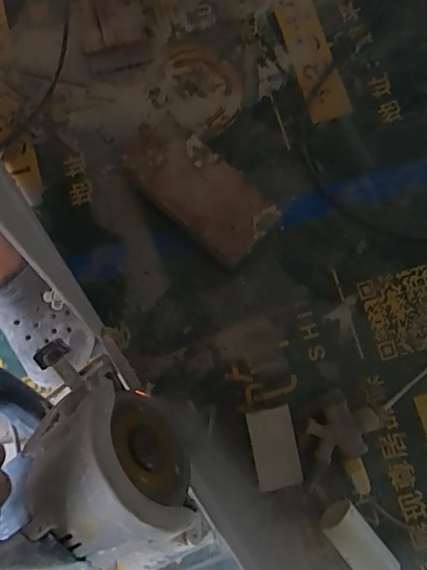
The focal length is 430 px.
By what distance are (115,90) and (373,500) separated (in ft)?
2.30

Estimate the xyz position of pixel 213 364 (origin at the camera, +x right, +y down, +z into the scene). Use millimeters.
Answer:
(1, 111, 604)

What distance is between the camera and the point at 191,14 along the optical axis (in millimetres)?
704

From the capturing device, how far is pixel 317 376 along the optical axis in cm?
59.8

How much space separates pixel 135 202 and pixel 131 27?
269mm

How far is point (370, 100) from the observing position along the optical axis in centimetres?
67.2

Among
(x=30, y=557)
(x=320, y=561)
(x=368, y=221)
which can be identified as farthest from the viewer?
(x=368, y=221)

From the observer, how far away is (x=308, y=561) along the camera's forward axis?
1.794 feet

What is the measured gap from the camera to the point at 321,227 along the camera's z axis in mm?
635

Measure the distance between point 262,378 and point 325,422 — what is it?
0.10m

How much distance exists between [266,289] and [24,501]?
0.41m

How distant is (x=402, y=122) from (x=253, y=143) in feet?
0.78

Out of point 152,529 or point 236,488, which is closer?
point 152,529

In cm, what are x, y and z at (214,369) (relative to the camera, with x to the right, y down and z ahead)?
(0.1, 11.8, 60.3)

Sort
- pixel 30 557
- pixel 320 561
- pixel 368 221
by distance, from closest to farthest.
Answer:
pixel 30 557 → pixel 320 561 → pixel 368 221

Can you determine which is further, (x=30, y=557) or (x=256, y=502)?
(x=256, y=502)

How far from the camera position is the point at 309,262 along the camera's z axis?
0.63 m

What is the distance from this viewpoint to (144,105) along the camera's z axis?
2.221ft

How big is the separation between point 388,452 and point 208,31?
0.69 meters

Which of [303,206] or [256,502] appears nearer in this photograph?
[256,502]

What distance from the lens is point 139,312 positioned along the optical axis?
0.62 m

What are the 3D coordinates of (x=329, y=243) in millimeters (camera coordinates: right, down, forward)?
(169, -60, 629)

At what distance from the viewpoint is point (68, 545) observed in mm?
291
